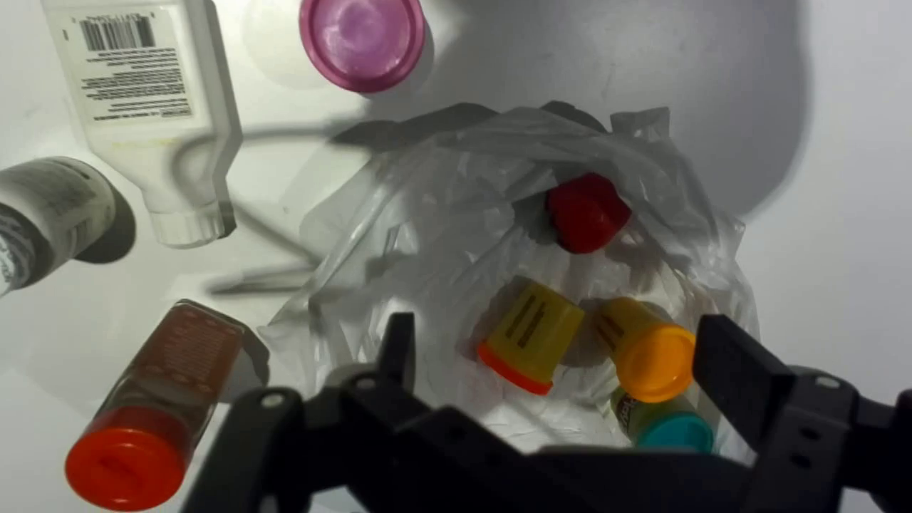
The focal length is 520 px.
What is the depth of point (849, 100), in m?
0.33
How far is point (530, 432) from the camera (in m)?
0.38
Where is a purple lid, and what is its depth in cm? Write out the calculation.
Position in the image: (362, 34)
Opposite edges: (304, 46), (422, 46)
Size in the image = 422 − 304 = 118 px
Real size ≈ 4.9 cm
Distance = focal length × real size / size in the image = 520 × 4.9 / 118 = 21.6 cm
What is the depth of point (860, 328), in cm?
39.8
